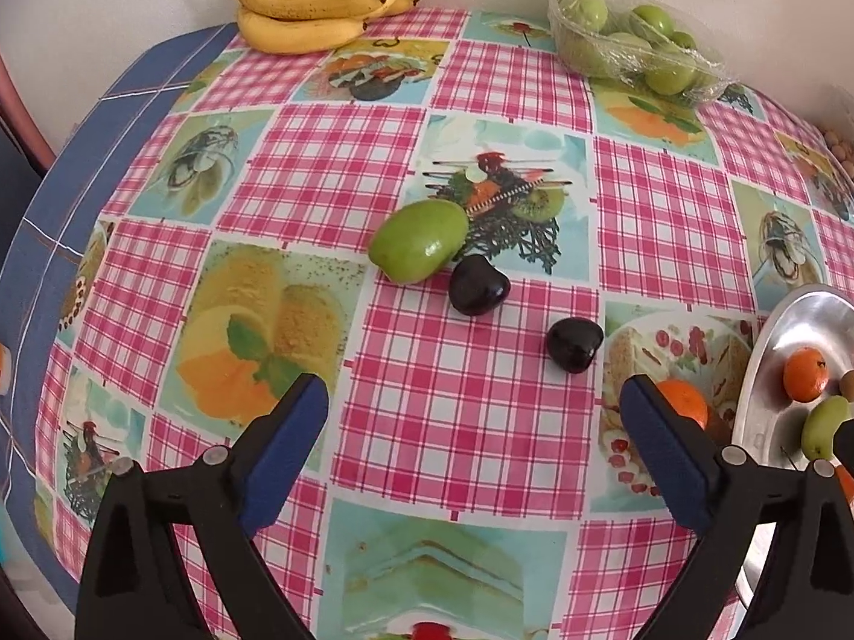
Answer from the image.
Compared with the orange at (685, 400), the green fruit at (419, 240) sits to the left in the photo.
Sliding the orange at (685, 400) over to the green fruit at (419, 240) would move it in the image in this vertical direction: up.
